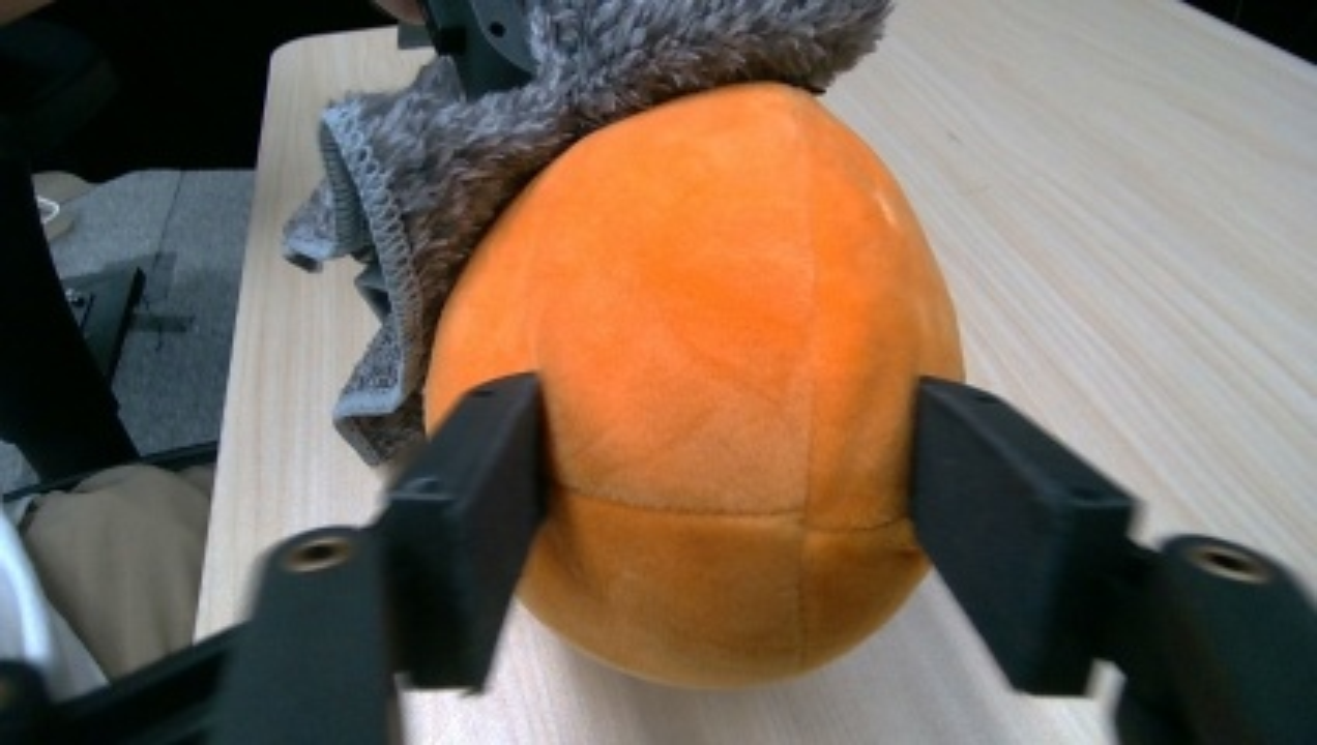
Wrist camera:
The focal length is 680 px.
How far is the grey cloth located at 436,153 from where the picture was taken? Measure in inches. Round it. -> Approx. 5 inches
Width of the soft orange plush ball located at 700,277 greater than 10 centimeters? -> No
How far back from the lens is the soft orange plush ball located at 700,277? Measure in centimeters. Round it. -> Approx. 9 centimeters
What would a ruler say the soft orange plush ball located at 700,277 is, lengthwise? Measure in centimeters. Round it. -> Approx. 9 centimeters
